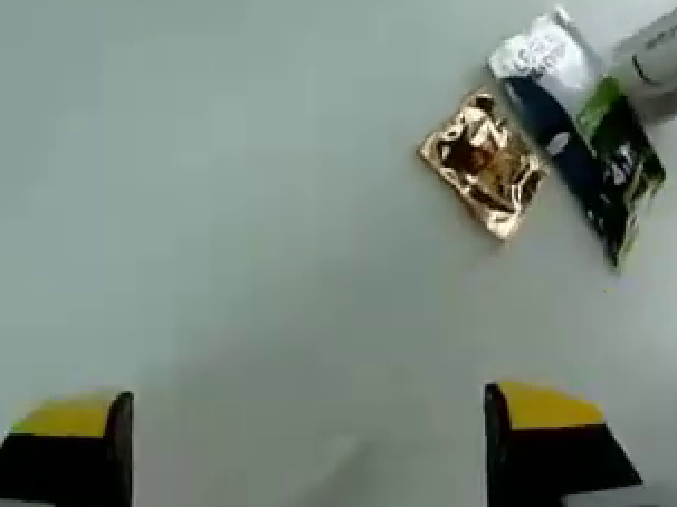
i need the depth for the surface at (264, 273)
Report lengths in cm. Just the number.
17.5
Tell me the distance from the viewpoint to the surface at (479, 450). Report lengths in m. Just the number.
0.205
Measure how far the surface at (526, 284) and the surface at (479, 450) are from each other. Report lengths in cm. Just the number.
8.4
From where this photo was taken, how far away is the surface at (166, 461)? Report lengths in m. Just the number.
0.152
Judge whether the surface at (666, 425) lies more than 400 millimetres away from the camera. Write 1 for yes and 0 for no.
0
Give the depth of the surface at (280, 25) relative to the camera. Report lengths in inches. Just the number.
7.4
